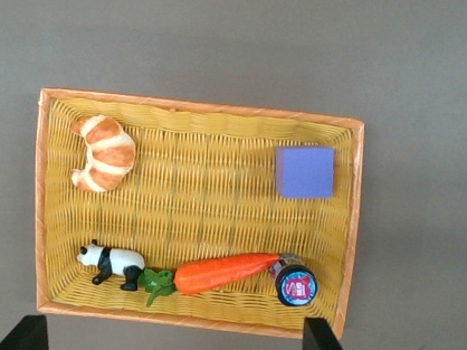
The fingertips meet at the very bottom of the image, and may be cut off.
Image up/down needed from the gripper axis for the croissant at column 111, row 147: up
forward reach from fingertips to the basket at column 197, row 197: 42.9 cm
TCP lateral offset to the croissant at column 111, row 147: left 10.4 cm
